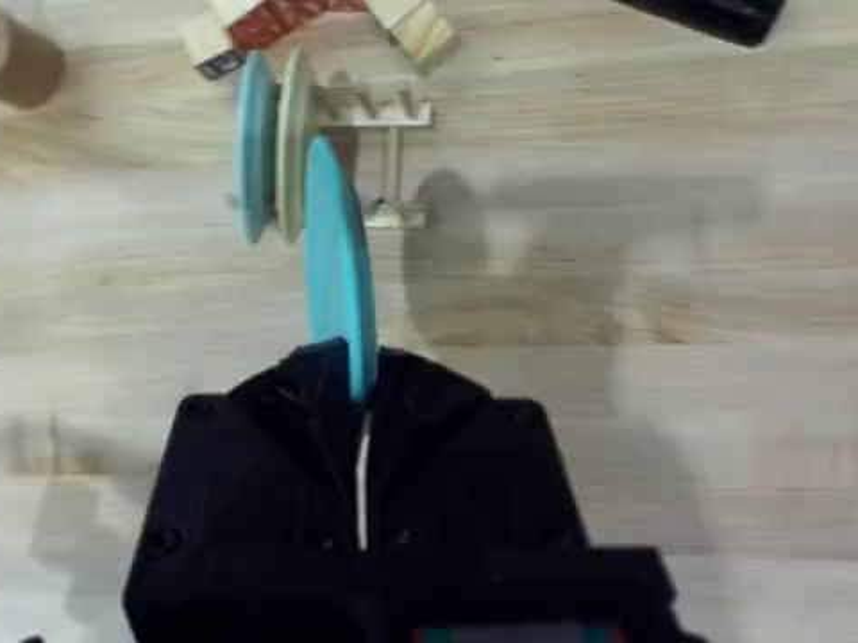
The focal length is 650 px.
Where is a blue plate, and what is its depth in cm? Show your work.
Position in the image: (258, 83)
Edge pixels: (253, 242), (258, 52)
Span in pixels = sqrt((258 - 253)**2 + (242 - 52)**2) = 190 px
Actual span ~ 10.6 cm
Depth = focal length * actual span / span in pixels = 650 * 10.6 / 190 = 36.3 cm
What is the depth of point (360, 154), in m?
0.451
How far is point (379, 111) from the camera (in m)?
0.433
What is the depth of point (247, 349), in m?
0.469
